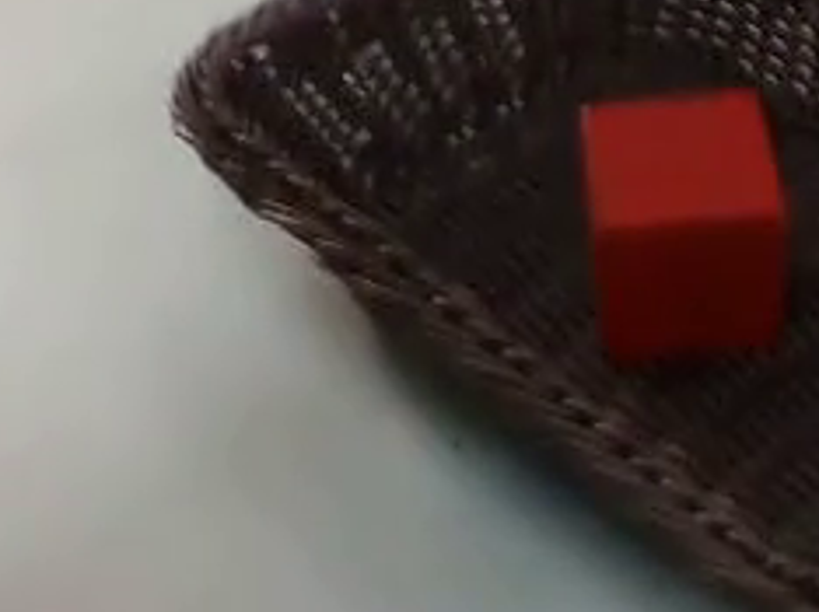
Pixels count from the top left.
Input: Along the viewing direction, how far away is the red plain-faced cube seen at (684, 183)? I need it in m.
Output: It's about 0.549 m away.
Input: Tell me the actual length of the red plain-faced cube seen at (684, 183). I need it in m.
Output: It's 0.070 m long.
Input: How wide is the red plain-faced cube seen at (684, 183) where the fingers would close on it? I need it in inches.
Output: Something like 1.9 in.
